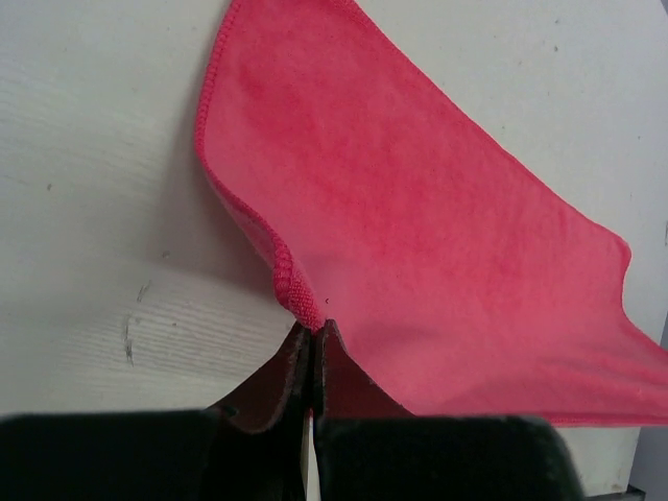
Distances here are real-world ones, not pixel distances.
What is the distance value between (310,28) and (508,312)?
1.025 ft

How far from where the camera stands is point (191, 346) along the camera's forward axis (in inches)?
9.22

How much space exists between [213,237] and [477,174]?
0.24 m

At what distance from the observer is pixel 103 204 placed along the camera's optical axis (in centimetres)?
20.1

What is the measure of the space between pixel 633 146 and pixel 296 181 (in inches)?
21.09

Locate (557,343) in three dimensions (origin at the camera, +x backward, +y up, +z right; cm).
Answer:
(-46.2, -10.3, 24.8)

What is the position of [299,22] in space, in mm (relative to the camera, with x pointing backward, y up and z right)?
(-250, 144, -26)

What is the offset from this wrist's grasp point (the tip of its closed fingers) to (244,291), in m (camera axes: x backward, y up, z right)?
(-0.101, 0.001, -0.051)

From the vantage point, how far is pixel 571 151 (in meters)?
0.46

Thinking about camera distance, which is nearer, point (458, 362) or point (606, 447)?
point (458, 362)

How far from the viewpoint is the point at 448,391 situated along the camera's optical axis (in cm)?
34.7

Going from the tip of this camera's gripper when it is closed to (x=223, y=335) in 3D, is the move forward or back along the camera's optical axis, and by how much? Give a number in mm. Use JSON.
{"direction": "forward", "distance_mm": 96}

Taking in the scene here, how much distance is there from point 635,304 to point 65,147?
0.74 metres

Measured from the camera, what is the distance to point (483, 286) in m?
0.38

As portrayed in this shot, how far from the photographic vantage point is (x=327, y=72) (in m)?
0.26

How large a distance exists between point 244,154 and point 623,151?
538mm

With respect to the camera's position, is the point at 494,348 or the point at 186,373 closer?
the point at 186,373

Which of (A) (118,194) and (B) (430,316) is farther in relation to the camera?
(B) (430,316)

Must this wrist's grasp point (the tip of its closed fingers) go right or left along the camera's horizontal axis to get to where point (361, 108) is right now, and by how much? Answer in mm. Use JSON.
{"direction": "right", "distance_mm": 23}

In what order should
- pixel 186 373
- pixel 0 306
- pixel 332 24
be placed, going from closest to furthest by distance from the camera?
1. pixel 0 306
2. pixel 186 373
3. pixel 332 24

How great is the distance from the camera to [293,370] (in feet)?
0.31

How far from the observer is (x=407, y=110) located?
307 millimetres

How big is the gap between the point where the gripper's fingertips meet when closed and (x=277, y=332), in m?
0.12

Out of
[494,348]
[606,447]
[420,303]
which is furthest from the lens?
[606,447]

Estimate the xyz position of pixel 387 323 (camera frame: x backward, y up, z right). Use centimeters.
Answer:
(-30.8, -5.2, 3.5)

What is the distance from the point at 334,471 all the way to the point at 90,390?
224 millimetres

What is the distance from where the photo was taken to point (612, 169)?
0.53 metres
